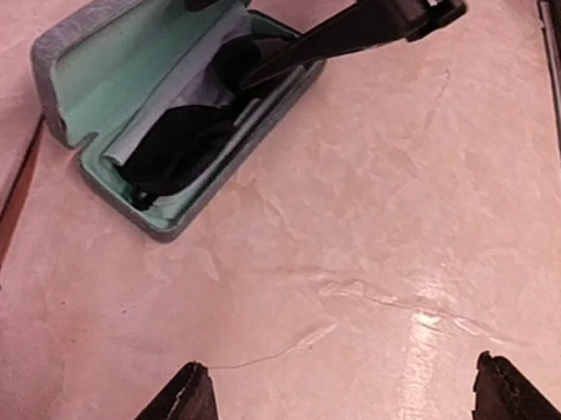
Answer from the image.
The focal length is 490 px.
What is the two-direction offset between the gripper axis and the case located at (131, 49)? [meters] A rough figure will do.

left 0.11, up 0.03

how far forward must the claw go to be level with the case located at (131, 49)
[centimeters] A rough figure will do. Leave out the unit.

17

